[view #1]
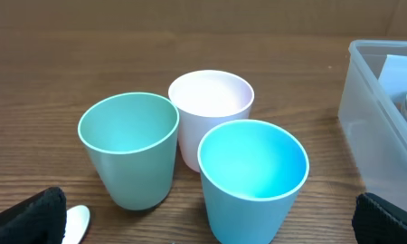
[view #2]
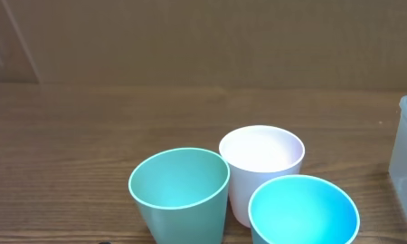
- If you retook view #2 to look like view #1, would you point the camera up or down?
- down
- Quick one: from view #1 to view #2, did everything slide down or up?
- down
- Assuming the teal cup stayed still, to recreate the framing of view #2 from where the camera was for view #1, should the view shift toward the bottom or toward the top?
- toward the top
